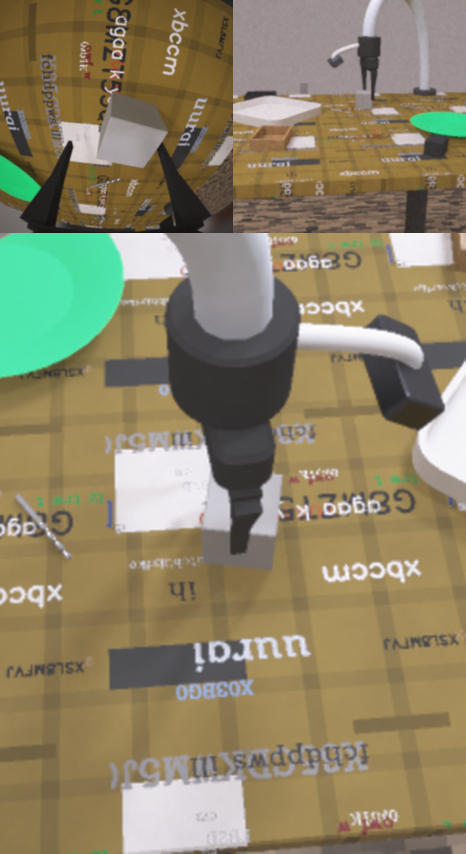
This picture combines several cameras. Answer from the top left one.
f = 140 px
Question: Could you estimate how far the drill bit is from the fingertips of the gripper?
(A) 9.4 inches
(B) 5.6 inches
Answer: (B) 5.6 inches

Question: Is the plate on the gripper's right or left side?
(A) right
(B) left
Answer: (B) left

Question: Estimate how much forward motion is left before the fingertips draw level with the plate.
(A) 6.3 inches
(B) 3.1 inches
(C) 1.5 inches
Answer: (C) 1.5 inches

